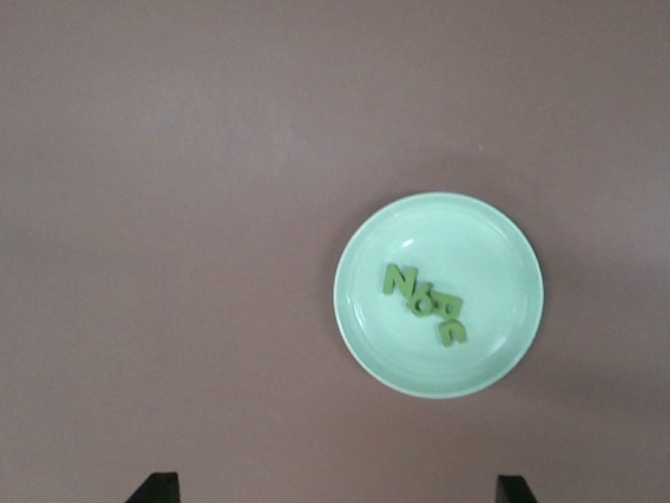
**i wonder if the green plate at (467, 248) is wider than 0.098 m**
yes

